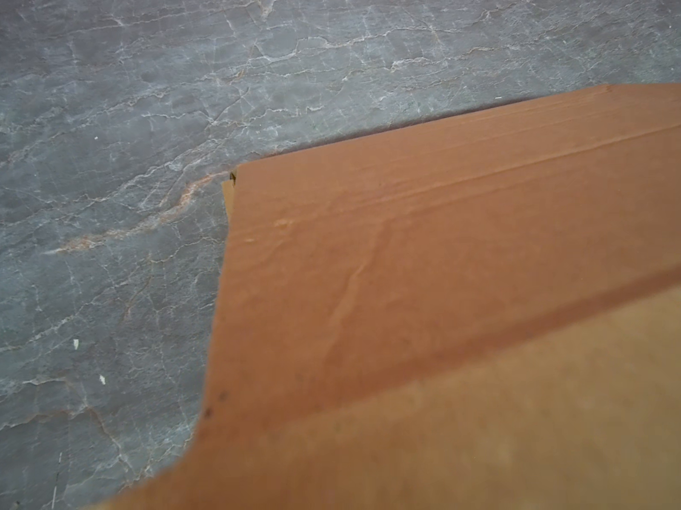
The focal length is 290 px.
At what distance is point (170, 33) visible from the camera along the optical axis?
0.27m

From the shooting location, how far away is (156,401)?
175 mm

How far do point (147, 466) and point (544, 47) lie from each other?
1.541ft

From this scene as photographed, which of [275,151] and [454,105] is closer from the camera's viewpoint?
[275,151]

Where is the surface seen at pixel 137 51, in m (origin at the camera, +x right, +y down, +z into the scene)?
(-0.186, -0.174, 0.256)

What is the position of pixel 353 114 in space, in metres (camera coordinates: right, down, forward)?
(0.011, -0.116, 0.254)

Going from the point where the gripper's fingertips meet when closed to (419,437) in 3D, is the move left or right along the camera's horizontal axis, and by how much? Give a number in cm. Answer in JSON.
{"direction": "right", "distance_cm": 2.1}

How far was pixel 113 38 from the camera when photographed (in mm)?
258

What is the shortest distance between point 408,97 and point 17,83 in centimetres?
33.9

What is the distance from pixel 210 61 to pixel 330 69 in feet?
0.36

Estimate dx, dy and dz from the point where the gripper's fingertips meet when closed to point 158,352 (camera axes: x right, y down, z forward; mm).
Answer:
(-114, 9, 89)

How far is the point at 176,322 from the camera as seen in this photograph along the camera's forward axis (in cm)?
18.9

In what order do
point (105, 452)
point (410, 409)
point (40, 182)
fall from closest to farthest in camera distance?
point (410, 409) → point (105, 452) → point (40, 182)

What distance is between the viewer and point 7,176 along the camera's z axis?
21.0cm

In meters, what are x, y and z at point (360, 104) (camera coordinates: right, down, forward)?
(0.018, -0.126, 0.258)

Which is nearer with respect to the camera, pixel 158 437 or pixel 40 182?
pixel 158 437

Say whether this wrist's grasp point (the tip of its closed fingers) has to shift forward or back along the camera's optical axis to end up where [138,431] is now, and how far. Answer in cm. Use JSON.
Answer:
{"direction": "forward", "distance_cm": 7.5}

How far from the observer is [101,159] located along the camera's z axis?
8.68 inches

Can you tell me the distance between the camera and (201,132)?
0.773 ft

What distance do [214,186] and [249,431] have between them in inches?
7.61

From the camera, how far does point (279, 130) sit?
242 mm

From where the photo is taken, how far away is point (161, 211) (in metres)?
0.21

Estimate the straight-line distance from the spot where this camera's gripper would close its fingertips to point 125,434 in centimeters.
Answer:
15.3

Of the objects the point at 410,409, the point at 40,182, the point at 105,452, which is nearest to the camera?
the point at 410,409

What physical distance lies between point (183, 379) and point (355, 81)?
26.5 centimetres

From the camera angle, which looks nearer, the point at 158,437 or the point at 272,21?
the point at 158,437
